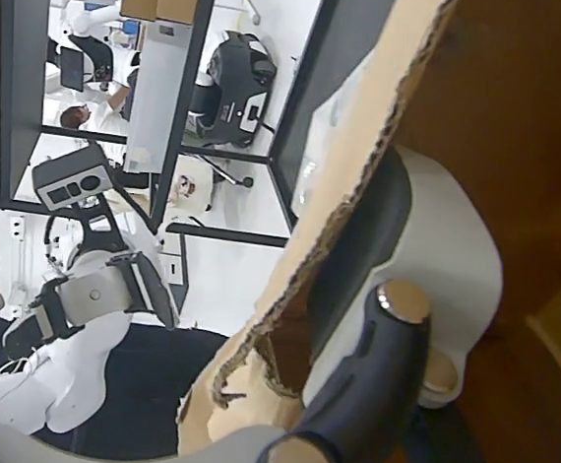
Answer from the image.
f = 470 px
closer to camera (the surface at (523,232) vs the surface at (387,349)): surface at (387,349)
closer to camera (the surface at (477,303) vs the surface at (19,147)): surface at (477,303)
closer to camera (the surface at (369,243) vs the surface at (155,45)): surface at (369,243)
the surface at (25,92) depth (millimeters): 783
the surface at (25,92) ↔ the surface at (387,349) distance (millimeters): 887
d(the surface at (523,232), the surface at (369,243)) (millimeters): 197
